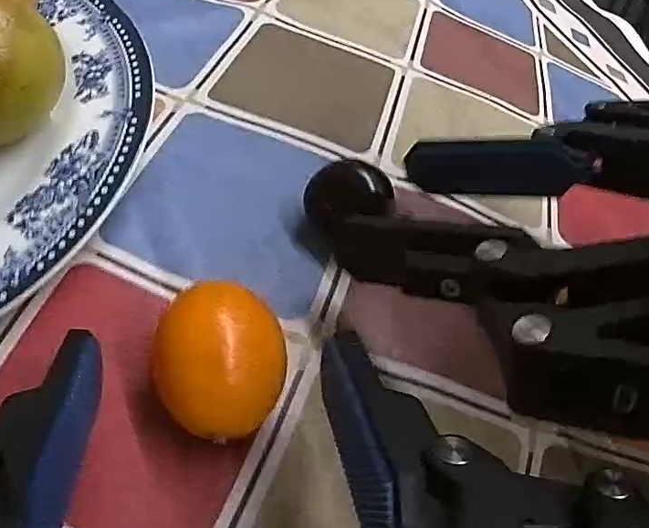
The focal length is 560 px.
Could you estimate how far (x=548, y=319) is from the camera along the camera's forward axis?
0.313 ft

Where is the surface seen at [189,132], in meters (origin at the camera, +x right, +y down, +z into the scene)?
(-0.047, -0.046, 0.189)

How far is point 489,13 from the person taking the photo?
0.312 metres

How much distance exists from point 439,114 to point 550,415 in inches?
6.64

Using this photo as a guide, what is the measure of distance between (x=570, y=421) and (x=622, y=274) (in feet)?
0.099

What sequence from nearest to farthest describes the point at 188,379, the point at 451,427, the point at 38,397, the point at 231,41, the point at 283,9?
1. the point at 38,397
2. the point at 188,379
3. the point at 451,427
4. the point at 231,41
5. the point at 283,9

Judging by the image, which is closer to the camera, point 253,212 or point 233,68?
point 253,212

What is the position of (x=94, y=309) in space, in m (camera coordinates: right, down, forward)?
(-0.062, 0.013, 0.143)

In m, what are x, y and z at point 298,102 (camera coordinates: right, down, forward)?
(-0.009, -0.063, 0.213)

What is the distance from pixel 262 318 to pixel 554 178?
0.310 ft

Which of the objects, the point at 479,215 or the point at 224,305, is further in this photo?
the point at 479,215

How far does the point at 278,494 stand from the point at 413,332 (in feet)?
0.207

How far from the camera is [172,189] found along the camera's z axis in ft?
0.568

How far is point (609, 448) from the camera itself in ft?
0.535

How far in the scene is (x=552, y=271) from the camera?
4.08 inches

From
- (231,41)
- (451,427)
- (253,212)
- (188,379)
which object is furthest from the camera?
(231,41)

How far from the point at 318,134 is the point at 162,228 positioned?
73 millimetres

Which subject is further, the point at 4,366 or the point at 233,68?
the point at 233,68

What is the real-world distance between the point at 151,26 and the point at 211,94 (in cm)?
5.1

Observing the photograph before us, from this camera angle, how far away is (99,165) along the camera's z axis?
15.5 centimetres

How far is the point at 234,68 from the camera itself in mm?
216

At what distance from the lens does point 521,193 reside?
0.165m

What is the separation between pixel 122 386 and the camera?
0.134 meters
